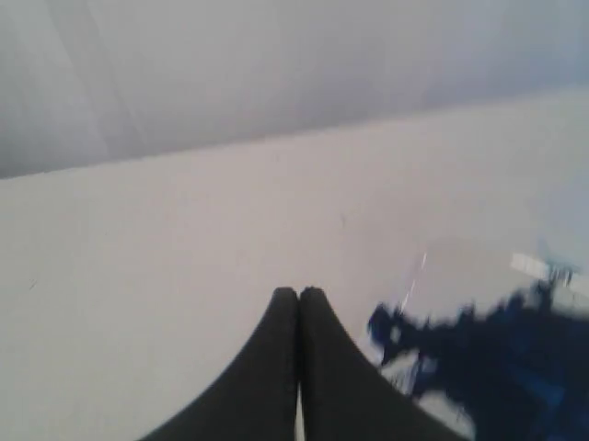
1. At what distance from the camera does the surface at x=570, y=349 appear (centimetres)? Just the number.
33.7
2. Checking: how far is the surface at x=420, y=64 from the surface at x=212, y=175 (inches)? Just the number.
15.2
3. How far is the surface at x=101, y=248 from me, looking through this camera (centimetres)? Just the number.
52.2
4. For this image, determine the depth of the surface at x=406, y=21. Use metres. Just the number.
0.710
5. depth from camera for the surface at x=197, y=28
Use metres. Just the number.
0.691
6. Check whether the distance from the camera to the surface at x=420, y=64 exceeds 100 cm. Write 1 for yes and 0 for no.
0
